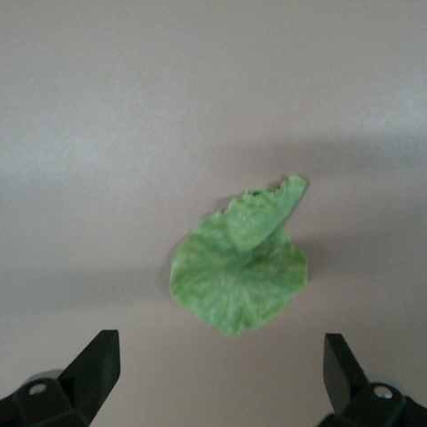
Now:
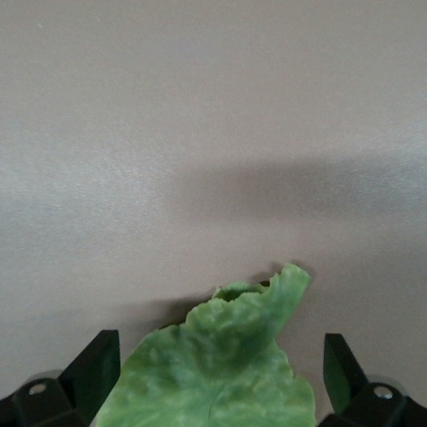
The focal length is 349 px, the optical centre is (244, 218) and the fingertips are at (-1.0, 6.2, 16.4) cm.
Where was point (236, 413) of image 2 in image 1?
[257, 271]
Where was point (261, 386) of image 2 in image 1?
[273, 255]
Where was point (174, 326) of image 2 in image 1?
[219, 213]
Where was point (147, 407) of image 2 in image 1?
[201, 265]
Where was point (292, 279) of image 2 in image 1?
[295, 184]
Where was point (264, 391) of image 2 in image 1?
[275, 258]
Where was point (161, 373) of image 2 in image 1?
[210, 244]
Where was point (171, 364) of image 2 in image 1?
[216, 239]
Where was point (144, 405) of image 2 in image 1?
[200, 263]
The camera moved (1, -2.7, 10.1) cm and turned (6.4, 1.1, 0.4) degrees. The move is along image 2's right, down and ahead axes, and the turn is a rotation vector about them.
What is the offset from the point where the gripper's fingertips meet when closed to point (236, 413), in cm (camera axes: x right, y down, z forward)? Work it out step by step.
Match in image 1: (257, 271)
Lens distortion: small
With the camera's turn undone = (257, 271) rotated by (-6.4, -1.1, -0.4) degrees = (251, 312)
Parallax in y = 312 - 413 = -101 px
Pixels from centre = 312 - 218 = 94 px
Depth = (focal length * move down - pixels from centre * move ahead) / parallax = (349 * (-2.7) - 94 * 10.1) / (-101) = (-942.3 - 949.4) / (-101) = -1891.7 / (-101) = 18.7 cm
Right of the camera: about -0.4 cm
Down from the camera: about 10.6 cm
From the fingertips = (right, down, depth) - fingertips = (-0.4, 10.6, 18.7) - (-1.0, 6.2, 16.4) = (0.6, 4.4, 2.3) cm
Would the fingertips close on that exact spot? no
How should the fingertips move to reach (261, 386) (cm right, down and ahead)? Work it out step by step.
Match in image 1: (273, 255)
Lens distortion: small
With the camera's turn undone = (273, 255) rotated by (-6.4, -1.1, -0.4) degrees = (267, 295)
Parallax in y = 295 - 386 = -91 px
Pixels from centre = 295 - 218 = 77 px
Depth = (focal length * move down - pixels from centre * move ahead) / parallax = (349 * (-2.7) - 77 * 10.1) / (-91) = (-942.3 - 777.7) / (-91) = -1720 / (-91) = 18.9 cm
Right of the camera = (x - centre x) * depth / focal length = (261 - 244) * 18.9 / 349 = 0.9 cm
Down from the camera = (y - centre y) * depth / focal length = (386 - 218) * 18.9 / 349 = 9.1 cm
From the fingertips = (right, down, depth) - fingertips = (0.9, 9.1, 18.9) - (-1.0, 6.2, 16.4) = (1.9, 2.9, 2.5) cm
Would the fingertips close on that exact spot? no
